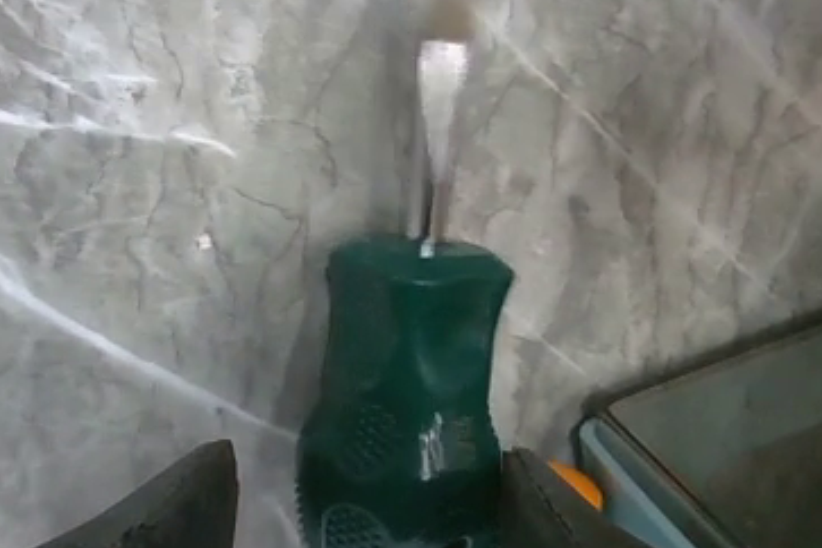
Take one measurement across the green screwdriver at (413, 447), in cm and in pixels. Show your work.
Real span ≈ 3.3 cm
Endpoints: (298, 451), (497, 445)
Apparent span = √((497 - 298)² + (451 - 445)²) = 199 px
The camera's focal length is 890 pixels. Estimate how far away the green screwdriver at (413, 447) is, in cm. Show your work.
Depth = focal length · real span / apparent span = 890 · 3.3 / 199 = 14.8 cm
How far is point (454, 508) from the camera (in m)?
0.143
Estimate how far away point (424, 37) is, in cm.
14.1
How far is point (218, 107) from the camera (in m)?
0.137
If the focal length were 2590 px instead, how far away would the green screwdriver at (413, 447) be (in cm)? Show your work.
Depth = focal length · real span / apparent span = 2590 · 3.3 / 199 = 42.9 cm
